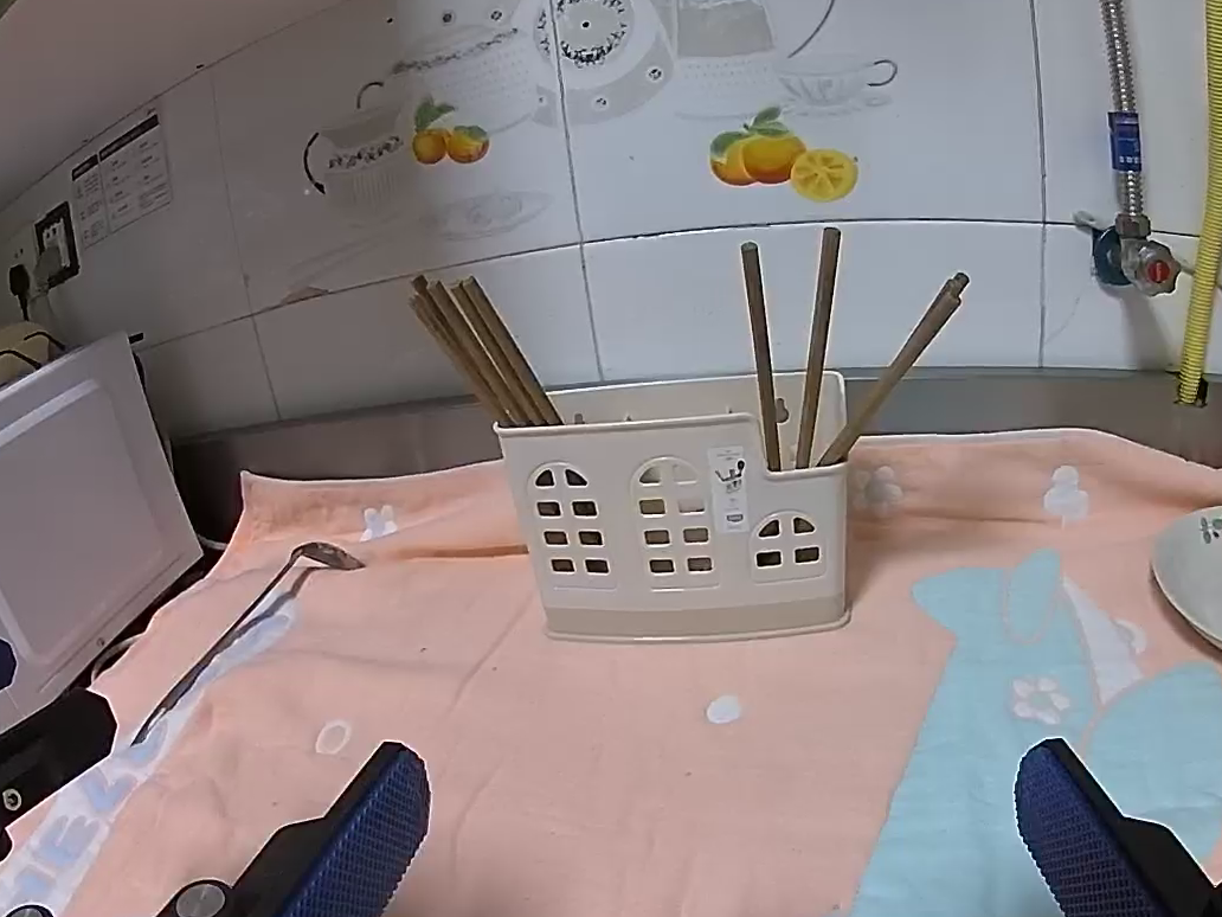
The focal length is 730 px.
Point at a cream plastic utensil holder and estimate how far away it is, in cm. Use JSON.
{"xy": [656, 521], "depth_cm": 40.4}
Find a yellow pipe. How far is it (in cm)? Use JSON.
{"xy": [1215, 30], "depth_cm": 29.1}
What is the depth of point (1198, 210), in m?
0.401
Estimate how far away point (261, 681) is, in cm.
40.9
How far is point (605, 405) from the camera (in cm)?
43.3
